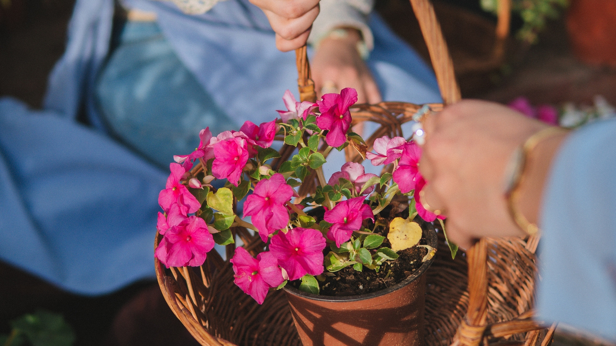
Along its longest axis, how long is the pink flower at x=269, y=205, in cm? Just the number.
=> 4.8
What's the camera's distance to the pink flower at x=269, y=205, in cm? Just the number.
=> 42.5
